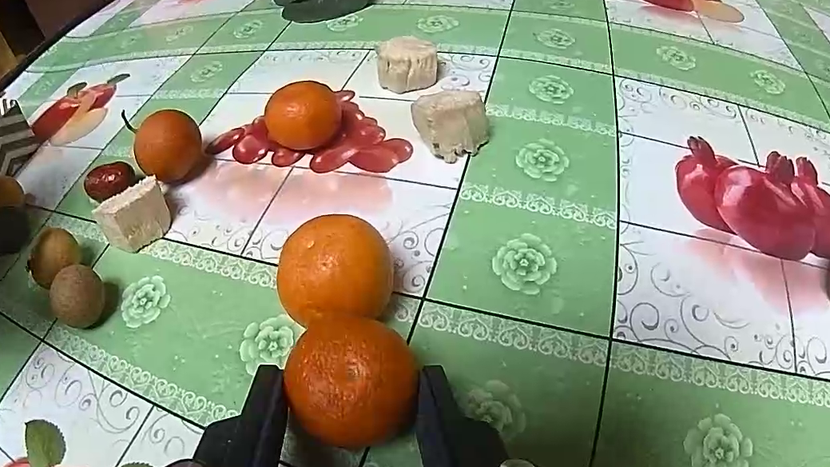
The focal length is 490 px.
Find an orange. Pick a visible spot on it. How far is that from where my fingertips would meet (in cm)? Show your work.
Where the fingertips would meet: at (351, 389), depth ≈ 12.9 cm
Orange: at (349, 369), depth ≈ 10.9 cm
Ahead = object depth − fingertip depth = 10.9 − 12.9 = -2.0 cm
Right of the fingertips ≈ -0.1 cm
Down from the fingertips ≈ -1.1 cm
Straight-line distance = √(ahead² + right² + down²) = √((-2.0)² + (-0.1)² + (-1.1)²) = 2.3 cm
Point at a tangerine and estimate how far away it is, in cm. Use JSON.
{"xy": [304, 113], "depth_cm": 18.8}
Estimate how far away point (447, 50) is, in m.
0.235
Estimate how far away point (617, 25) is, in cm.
23.1
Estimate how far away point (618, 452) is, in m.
0.107
